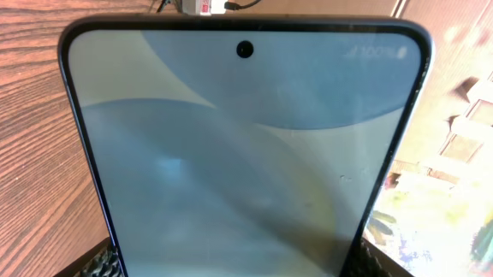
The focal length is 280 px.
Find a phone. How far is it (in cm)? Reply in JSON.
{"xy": [242, 114], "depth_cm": 6.2}
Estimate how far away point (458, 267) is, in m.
1.17
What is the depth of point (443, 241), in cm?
111.2
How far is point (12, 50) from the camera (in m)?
0.17
